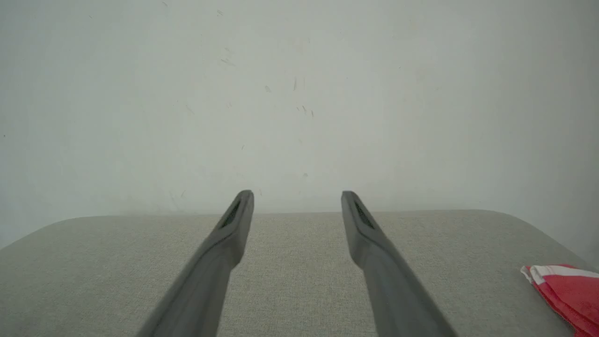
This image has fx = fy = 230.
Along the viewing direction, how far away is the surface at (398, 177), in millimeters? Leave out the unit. 556
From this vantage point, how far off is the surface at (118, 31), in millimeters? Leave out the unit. 521
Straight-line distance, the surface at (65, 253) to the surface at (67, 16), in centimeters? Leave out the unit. 56.5
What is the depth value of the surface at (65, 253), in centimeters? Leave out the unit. 40.8
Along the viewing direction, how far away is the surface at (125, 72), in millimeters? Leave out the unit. 552
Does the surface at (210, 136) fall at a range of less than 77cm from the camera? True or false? True
